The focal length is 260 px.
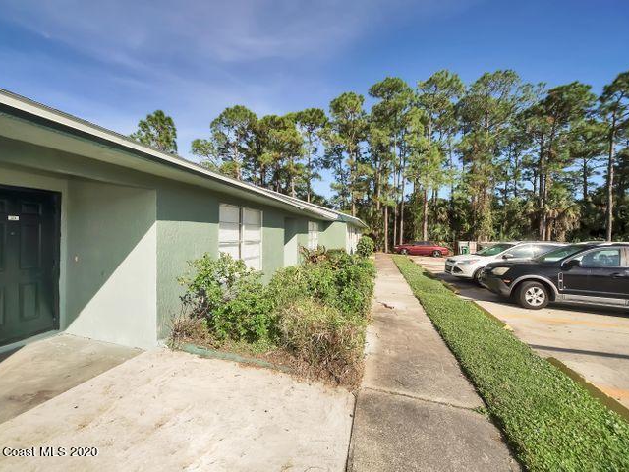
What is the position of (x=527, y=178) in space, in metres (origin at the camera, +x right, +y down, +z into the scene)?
(24.66, -6.68, 30.78)

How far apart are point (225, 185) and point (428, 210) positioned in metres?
26.9

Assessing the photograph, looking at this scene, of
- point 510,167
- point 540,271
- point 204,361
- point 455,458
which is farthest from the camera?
point 510,167

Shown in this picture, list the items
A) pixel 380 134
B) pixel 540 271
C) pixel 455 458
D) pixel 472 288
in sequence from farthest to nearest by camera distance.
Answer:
pixel 380 134
pixel 472 288
pixel 540 271
pixel 455 458

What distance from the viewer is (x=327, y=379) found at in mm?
3243

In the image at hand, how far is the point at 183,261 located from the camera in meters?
4.22

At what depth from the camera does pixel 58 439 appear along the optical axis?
224 cm

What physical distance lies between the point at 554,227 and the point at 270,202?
28.8 meters

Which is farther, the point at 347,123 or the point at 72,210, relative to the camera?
the point at 347,123

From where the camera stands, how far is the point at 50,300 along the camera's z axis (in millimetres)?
4103

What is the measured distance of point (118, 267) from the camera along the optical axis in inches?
155

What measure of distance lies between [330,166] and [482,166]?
15.5 m

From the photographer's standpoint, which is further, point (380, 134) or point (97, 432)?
point (380, 134)

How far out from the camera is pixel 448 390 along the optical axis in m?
3.12

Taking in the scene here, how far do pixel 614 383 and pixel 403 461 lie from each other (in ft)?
11.0

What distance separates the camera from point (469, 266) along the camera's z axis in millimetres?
9710

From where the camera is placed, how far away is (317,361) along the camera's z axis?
3.41 m

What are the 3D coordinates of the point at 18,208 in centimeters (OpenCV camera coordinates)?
(-419, -38, 366)

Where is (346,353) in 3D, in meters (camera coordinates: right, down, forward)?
(0.40, 1.48, 3.33)

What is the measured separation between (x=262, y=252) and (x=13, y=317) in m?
4.53

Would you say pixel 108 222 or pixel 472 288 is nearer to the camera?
pixel 108 222

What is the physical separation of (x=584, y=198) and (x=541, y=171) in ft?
16.0

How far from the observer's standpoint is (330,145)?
89.6ft
